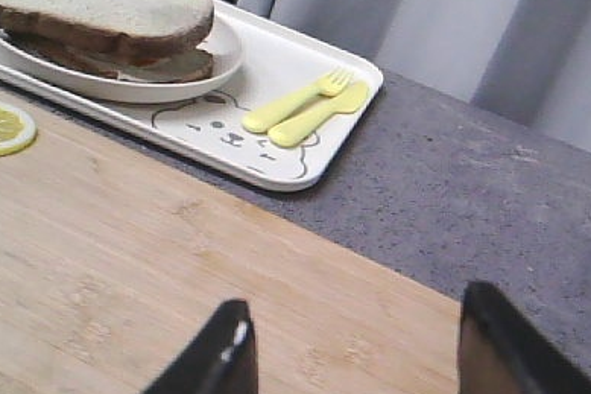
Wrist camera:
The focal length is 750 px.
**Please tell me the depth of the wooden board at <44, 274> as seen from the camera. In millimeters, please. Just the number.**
345

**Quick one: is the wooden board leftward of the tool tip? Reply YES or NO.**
YES

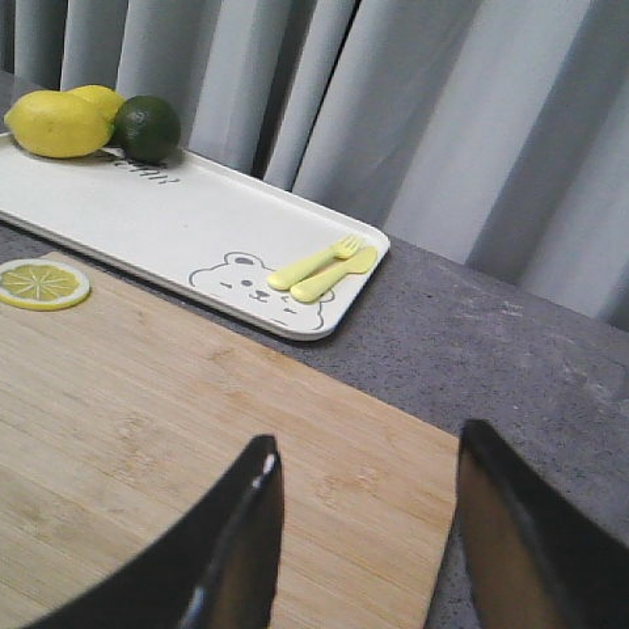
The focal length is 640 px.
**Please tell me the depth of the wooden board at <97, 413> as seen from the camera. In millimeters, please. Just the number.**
344

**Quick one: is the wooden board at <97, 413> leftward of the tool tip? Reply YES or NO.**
YES

